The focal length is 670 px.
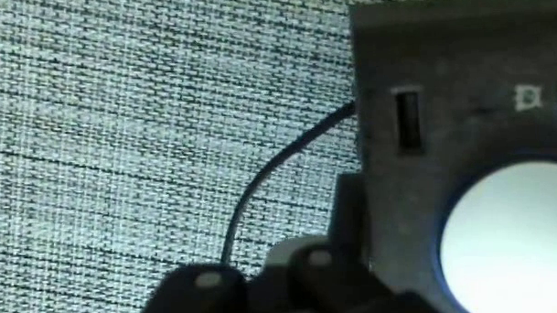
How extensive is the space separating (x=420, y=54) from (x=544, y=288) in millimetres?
59

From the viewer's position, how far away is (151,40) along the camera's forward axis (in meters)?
0.216

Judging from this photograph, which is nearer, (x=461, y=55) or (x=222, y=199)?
(x=461, y=55)

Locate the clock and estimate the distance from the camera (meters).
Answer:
(483, 53), 0.134 meters

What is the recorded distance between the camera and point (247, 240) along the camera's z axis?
0.232 metres

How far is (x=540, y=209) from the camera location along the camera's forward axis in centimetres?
13.8

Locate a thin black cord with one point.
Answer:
(264,172)

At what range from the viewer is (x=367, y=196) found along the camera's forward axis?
0.145 metres

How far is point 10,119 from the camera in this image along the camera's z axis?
232mm

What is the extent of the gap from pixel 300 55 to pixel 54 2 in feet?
0.250

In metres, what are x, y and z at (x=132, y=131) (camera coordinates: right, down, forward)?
(-0.046, -0.008, 0.226)

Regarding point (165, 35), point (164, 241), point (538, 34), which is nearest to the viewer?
point (538, 34)

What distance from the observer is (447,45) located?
0.444 ft

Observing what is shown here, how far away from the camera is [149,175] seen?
23.0cm

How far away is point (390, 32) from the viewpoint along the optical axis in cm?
13.7

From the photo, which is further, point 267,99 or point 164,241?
point 164,241

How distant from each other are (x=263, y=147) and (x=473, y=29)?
100mm

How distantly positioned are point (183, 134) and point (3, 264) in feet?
0.259

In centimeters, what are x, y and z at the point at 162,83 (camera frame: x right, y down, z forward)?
(-3.6, -2.3, 22.0)
